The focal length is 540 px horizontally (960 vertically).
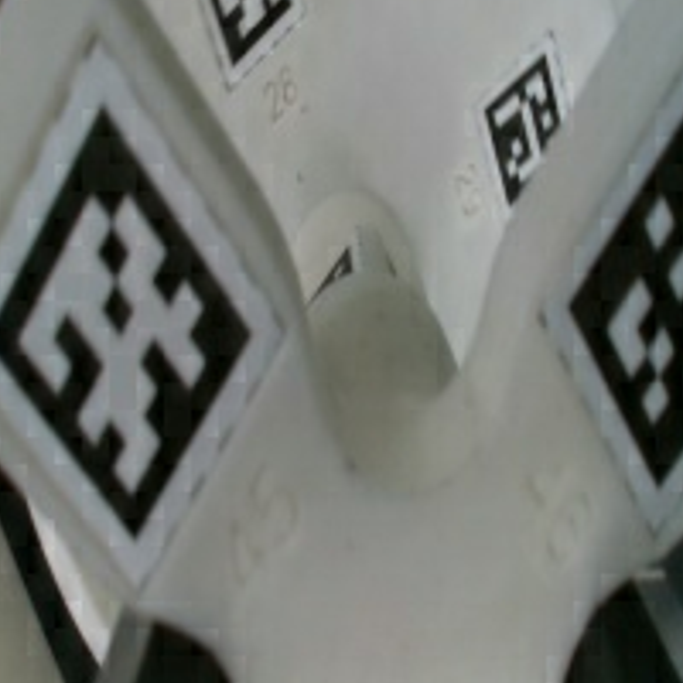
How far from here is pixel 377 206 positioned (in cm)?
16.7

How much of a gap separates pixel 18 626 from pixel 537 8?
198 mm

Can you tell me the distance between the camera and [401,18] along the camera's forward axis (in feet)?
0.515

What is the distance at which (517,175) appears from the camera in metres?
0.167

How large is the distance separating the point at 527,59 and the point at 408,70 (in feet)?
0.119

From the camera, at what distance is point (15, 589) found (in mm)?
183

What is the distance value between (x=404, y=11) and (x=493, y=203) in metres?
0.044

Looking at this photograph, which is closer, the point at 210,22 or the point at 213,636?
the point at 213,636

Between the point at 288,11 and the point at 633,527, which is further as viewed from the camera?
the point at 288,11

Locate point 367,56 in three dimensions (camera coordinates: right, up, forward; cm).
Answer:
(0.8, 4.8, 15.9)

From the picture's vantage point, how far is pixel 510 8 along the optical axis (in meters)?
0.157

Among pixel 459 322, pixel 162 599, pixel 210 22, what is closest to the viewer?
pixel 162 599

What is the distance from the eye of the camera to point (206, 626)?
6.8cm

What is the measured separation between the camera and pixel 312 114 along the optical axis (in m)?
0.161

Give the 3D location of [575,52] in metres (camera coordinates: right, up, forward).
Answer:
(0.071, 0.049, 0.160)

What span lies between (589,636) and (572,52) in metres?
0.119

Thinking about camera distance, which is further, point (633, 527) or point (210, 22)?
point (210, 22)

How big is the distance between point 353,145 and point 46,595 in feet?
0.441

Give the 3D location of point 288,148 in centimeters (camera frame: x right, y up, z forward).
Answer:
(-1.6, 3.3, 16.3)

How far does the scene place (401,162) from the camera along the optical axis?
16.5 cm

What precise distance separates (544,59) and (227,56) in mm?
95

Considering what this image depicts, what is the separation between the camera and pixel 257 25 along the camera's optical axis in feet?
0.512

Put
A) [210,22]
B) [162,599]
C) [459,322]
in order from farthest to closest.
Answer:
[459,322], [210,22], [162,599]
